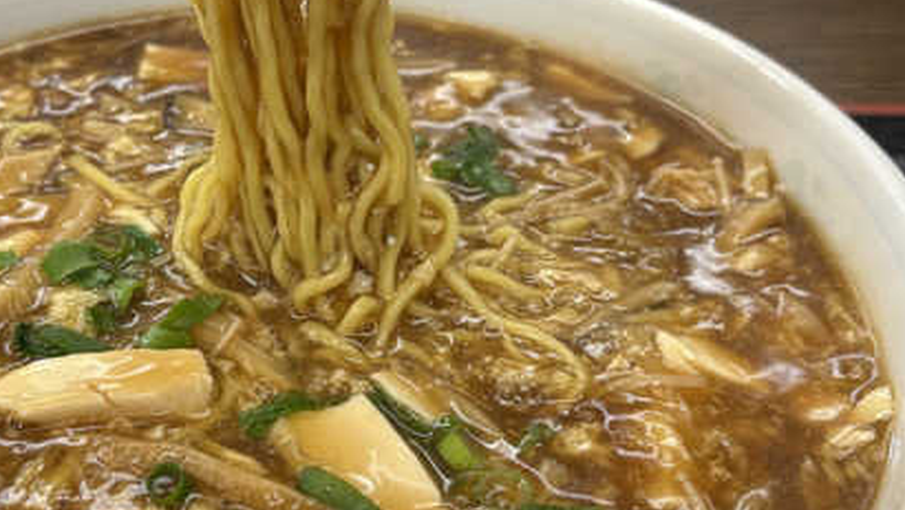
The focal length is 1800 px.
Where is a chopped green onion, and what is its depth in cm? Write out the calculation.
Position in the image: (102, 261)
Edges: (38, 266), (160, 250)
Size in pixels = √((160 - 38)² + (266 - 250)²) = 123 px
Physical size ≈ 2.2 cm
Depth = focal length · physical size / size in pixels = 1800 · 2.2 / 123 = 32.2 cm
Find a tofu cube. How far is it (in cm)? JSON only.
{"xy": [96, 387], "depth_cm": 29.7}
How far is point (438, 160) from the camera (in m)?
0.358
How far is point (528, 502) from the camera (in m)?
0.284
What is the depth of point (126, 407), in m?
0.296
